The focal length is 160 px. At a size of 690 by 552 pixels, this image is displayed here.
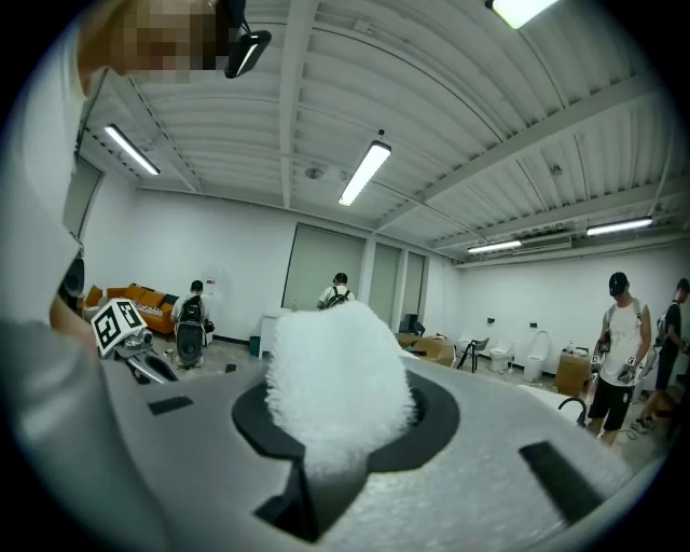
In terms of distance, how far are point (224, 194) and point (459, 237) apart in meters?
4.89

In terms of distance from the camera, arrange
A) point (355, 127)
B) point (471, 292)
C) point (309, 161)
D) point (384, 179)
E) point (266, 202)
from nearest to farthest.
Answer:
point (355, 127)
point (309, 161)
point (384, 179)
point (266, 202)
point (471, 292)

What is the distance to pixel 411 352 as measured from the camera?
8.124 ft

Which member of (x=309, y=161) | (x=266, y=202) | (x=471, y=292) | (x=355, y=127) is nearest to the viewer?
(x=355, y=127)

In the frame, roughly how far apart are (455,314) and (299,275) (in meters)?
4.40

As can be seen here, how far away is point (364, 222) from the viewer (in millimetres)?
3386

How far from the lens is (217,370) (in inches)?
64.15

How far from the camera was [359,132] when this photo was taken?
1363 mm

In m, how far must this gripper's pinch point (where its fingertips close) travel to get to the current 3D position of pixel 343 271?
3.44

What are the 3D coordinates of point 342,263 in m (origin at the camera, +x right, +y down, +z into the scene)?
(-0.110, -0.155, 3.552)

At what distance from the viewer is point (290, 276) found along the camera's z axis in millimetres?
3160

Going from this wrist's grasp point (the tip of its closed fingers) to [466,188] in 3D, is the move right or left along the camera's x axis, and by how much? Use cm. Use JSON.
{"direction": "right", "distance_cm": 163.8}

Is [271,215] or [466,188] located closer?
[466,188]

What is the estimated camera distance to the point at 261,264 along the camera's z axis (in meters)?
2.89

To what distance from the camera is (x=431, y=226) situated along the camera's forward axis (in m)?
3.16

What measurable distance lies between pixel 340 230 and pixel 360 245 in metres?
0.61

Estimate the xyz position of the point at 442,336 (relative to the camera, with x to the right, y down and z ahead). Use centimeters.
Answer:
(185.1, 129.0, 277.4)

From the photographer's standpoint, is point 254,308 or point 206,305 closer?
point 206,305

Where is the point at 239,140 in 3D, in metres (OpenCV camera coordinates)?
(-1.315, -1.594, 1.455)

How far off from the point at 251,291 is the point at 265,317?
714mm

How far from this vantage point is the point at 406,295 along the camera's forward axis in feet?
13.18

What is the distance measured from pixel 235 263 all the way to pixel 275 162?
1937mm

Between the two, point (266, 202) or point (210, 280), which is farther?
point (266, 202)

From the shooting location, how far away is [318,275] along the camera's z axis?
335.4cm

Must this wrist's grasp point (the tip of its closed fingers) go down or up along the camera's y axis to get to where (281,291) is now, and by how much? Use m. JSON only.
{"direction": "down", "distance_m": 0.351}

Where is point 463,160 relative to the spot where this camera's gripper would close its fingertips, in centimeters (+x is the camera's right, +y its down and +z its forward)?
(130.7, -129.7, 128.2)

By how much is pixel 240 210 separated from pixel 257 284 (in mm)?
1502
